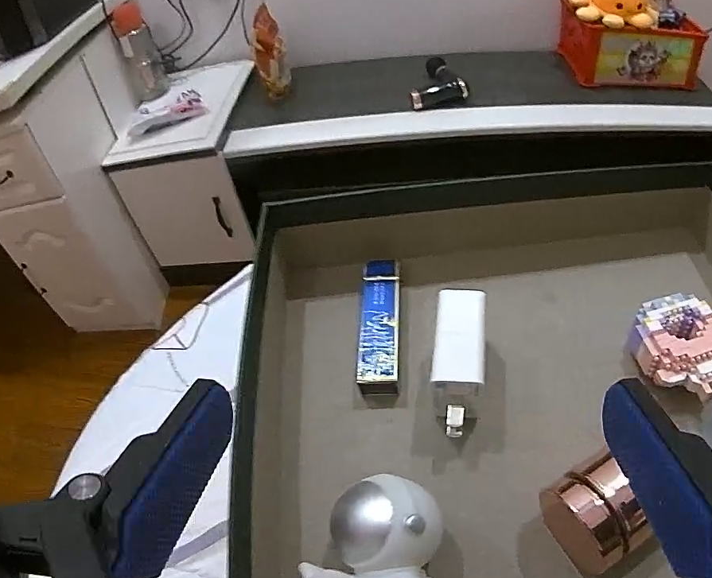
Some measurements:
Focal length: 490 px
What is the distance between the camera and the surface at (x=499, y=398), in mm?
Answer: 232 mm
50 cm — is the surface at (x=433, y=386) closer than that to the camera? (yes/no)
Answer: yes
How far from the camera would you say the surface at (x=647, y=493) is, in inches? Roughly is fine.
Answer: 3 in
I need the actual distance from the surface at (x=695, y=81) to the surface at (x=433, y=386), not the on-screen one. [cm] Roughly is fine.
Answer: 118 cm
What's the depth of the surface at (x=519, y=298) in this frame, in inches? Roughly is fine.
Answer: 11 in
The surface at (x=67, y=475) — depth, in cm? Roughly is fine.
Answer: 24 cm
